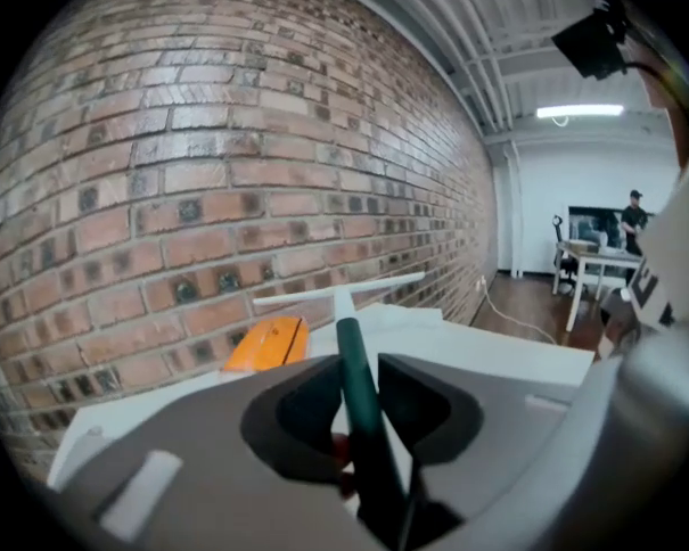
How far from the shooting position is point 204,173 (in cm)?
21.8

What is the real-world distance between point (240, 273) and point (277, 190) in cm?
17.3

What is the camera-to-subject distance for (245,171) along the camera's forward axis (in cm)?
26.1

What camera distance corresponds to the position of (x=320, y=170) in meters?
0.353

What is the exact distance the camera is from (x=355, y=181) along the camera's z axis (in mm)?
418

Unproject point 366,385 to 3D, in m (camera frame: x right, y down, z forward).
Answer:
(0.013, 0.067, 0.094)

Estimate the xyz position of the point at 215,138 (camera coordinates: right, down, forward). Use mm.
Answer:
(-231, -243, 214)

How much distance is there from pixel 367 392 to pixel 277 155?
1.302 feet

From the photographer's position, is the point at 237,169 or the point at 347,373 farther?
the point at 237,169

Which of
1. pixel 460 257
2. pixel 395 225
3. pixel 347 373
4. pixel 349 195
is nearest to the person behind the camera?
pixel 347 373

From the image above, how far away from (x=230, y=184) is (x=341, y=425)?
39.0cm

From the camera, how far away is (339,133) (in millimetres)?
367

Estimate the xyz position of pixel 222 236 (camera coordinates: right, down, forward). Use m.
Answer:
(-0.209, -0.067, 0.256)

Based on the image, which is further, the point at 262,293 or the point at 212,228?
the point at 262,293

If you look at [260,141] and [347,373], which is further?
[260,141]

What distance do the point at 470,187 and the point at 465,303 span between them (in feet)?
3.159

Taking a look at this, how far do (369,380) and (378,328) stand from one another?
0.269m

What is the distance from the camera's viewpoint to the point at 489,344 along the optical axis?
8.75 inches

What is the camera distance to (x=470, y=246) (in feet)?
3.832

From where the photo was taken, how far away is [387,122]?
0.467 meters

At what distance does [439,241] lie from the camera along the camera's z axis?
0.762m

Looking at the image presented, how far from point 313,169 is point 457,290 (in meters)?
1.107

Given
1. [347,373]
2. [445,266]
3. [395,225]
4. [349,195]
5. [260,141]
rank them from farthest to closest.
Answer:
[445,266]
[395,225]
[349,195]
[260,141]
[347,373]
